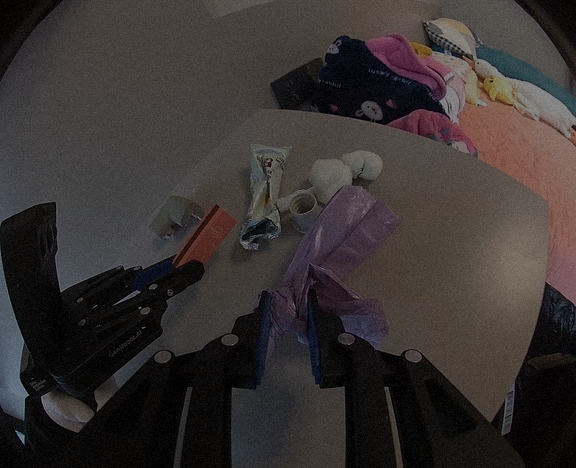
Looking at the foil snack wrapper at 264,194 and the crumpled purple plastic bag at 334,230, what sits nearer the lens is the crumpled purple plastic bag.
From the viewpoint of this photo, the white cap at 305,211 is 0.193 m away.
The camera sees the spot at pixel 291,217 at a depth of 0.208 m.
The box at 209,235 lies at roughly 0.172 m from the camera.
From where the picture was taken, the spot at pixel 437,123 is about 0.252 m away.
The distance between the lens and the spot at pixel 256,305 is 0.178 m.
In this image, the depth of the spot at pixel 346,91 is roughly 0.342 m.
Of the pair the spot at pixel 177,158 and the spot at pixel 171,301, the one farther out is the spot at pixel 177,158.
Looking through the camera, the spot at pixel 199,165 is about 0.340 m away.
